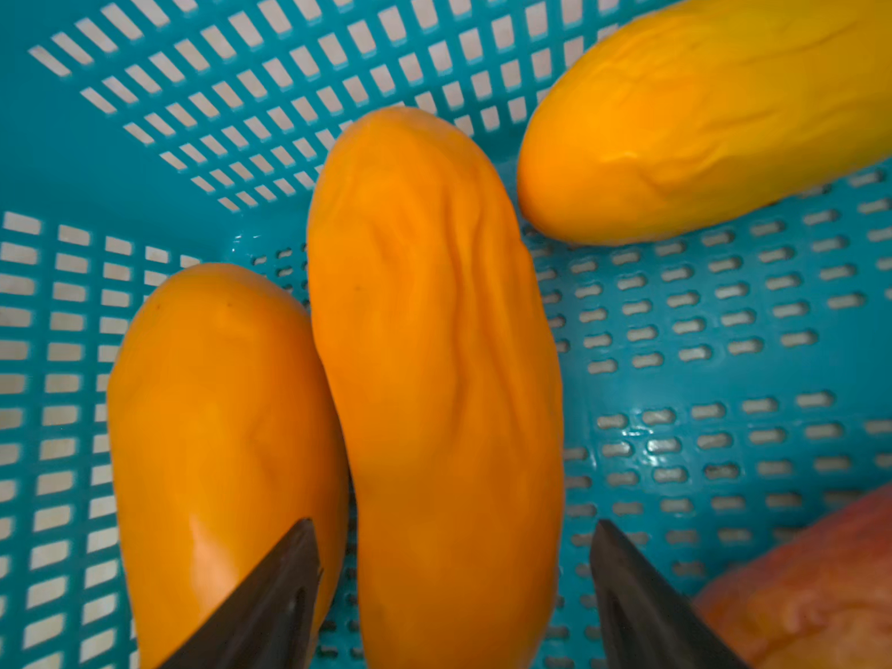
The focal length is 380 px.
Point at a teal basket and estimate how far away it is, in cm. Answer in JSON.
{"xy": [790, 358], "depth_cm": 12.2}
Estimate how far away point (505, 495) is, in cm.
8.2
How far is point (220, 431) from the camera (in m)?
0.101
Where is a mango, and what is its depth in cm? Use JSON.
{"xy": [435, 349], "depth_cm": 8.2}
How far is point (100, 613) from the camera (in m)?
0.134
